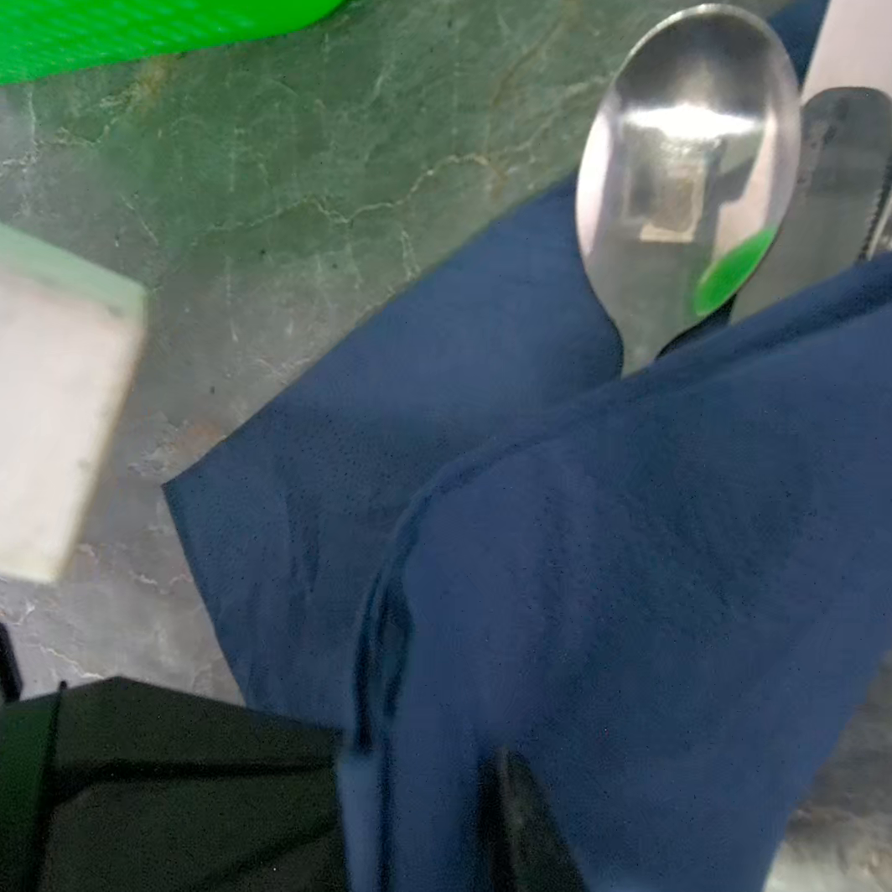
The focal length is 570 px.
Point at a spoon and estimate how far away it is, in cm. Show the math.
Position in the image: (685, 152)
Edge pixels: (581, 160), (782, 220)
Size in the image = sqrt((782 - 581)^2 + (220 - 160)^2) = 210 px
Real size ≈ 3.5 cm
Distance = focal length * real size / size in the image = 570 * 3.5 / 210 = 9.5 cm
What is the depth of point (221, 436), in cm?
16.2
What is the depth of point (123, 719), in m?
0.10
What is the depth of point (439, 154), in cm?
12.7
